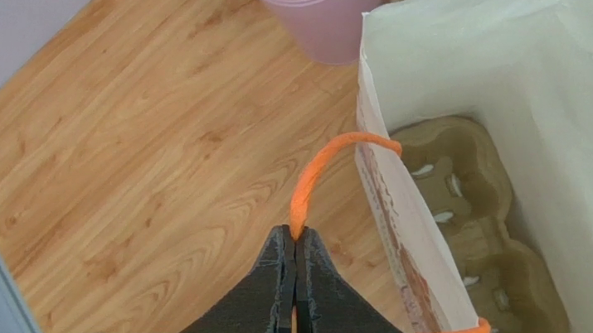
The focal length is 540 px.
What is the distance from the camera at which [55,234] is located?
2.010 ft

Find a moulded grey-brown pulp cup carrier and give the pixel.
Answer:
[477,243]

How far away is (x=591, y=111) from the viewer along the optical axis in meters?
0.29

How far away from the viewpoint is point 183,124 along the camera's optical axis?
586 millimetres

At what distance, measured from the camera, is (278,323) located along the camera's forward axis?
0.08m

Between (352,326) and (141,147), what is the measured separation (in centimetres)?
55.0

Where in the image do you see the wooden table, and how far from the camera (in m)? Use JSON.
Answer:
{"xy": [134, 156], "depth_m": 0.598}

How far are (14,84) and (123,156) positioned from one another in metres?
0.19

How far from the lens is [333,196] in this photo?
526mm

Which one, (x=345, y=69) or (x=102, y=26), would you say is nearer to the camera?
(x=345, y=69)

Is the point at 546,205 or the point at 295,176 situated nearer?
the point at 546,205

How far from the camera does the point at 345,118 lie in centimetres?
53.5

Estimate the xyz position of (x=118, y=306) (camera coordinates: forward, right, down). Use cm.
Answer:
(57.7, -19.2, 15.1)

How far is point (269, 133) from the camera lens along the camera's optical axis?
556 millimetres

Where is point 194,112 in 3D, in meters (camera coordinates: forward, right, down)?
(0.584, -0.110, -0.058)

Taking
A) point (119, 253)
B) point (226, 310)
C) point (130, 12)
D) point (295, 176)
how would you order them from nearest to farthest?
point (226, 310)
point (295, 176)
point (119, 253)
point (130, 12)

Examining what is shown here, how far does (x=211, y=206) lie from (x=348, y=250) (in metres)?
0.15

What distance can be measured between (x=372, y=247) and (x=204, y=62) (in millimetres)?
269

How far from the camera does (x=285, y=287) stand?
98 mm
